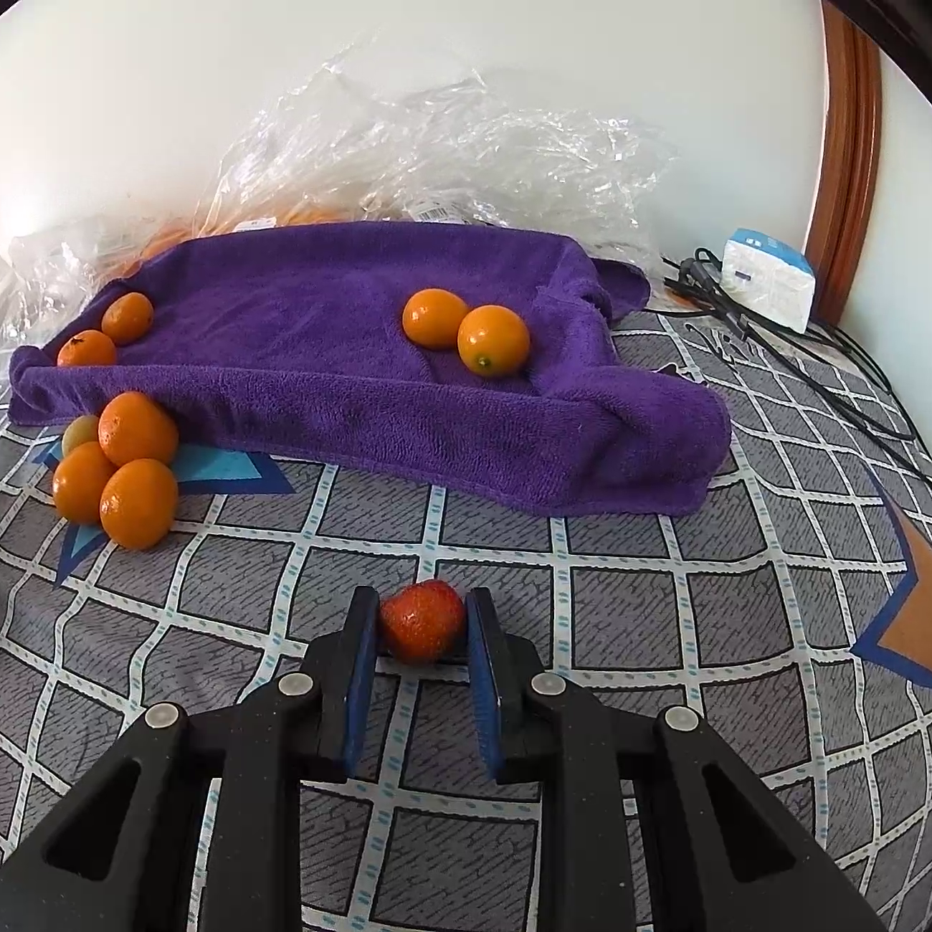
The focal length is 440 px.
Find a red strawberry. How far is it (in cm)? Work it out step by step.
Position in the image: (421, 631)
Edges: (411, 584), (436, 662)
Span in pixels = sqrt((436 - 411)**2 + (662 - 584)**2) = 82 px
Real span ~ 2.1 cm
Depth = focal length * real span / span in pixels = 440 * 2.1 / 82 = 11.3 cm
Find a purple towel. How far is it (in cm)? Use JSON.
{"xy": [306, 345], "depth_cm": 22.3}
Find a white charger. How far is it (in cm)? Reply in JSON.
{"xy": [767, 277], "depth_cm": 24.9}
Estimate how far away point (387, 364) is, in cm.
20.5
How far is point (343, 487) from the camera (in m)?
0.161
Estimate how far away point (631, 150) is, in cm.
26.3
